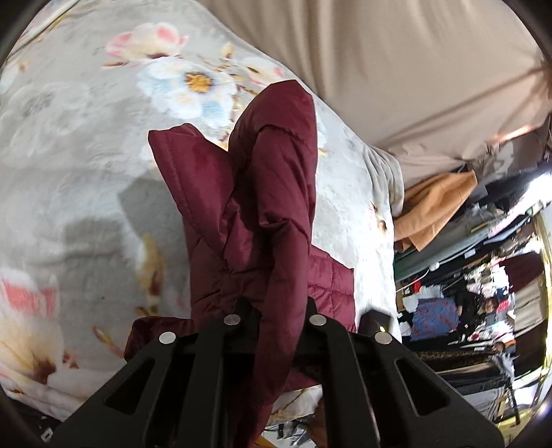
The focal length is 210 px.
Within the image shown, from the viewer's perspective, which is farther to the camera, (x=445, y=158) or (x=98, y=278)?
(x=445, y=158)

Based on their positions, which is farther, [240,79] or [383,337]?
[240,79]

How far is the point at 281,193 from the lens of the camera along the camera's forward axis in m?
0.096

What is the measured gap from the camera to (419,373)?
0.145 feet

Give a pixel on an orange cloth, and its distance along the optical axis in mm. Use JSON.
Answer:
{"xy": [435, 203], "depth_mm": 770}

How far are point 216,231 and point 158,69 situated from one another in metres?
0.457

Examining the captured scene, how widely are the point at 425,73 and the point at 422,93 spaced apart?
0.266 feet

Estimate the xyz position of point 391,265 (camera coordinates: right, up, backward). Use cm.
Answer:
(45.6, -15.5, -75.5)

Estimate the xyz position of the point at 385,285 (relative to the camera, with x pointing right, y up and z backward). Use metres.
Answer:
(0.391, -0.210, -0.680)

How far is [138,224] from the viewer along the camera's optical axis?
24.9 cm

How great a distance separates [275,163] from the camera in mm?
99

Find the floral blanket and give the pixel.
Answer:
[69,155]

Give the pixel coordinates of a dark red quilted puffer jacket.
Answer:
(255, 207)

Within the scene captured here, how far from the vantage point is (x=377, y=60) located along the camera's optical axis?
43.0 centimetres

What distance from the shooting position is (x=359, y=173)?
2.343ft

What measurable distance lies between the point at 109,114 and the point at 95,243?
21.9cm

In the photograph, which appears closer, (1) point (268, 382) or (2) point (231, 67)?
(1) point (268, 382)

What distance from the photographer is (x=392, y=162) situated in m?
0.734

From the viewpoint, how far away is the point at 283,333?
71mm

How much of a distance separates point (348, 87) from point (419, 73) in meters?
0.252
